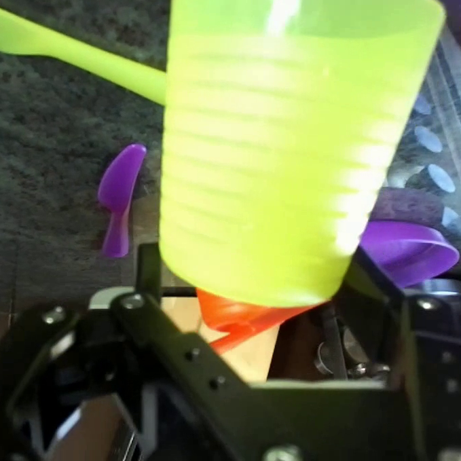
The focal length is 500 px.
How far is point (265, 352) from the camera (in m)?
0.552
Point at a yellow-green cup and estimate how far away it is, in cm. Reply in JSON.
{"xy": [301, 45], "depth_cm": 11.0}
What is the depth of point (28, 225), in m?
0.377
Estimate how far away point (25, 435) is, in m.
0.086
